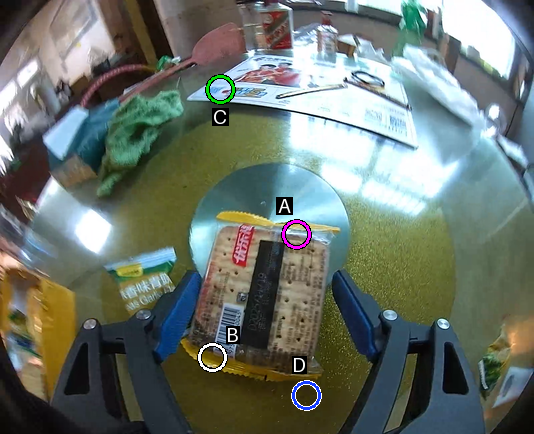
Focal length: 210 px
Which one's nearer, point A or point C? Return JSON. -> {"result": "point A"}
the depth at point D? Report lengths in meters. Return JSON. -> {"result_m": 0.091}
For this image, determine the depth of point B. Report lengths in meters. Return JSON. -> {"result_m": 0.086}
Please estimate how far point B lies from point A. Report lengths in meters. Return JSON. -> {"result_m": 0.079}
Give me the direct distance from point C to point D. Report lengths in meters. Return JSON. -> {"result_m": 0.350}
